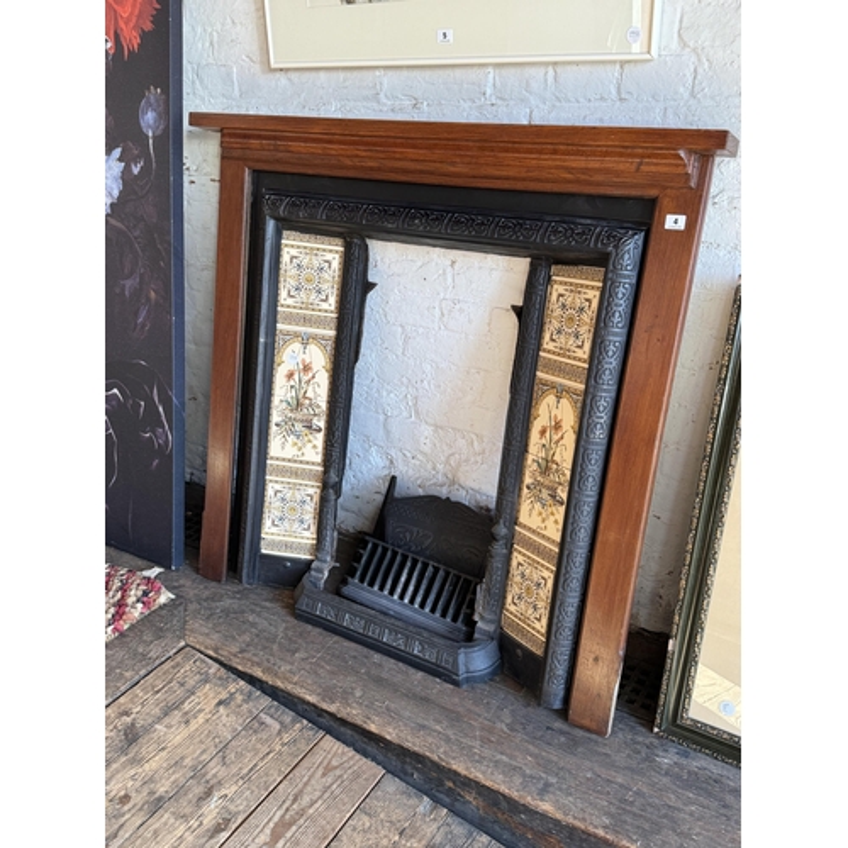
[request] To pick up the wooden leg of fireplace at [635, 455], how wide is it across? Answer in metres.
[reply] 0.085
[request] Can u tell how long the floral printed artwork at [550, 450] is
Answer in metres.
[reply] 0.742
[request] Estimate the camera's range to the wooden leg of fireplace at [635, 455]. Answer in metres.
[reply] 2.167
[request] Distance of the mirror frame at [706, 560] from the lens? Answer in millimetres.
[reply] 2193
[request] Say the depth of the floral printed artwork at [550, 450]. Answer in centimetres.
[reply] 228.7
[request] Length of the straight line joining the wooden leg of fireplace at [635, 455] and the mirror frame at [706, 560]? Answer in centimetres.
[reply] 24.2
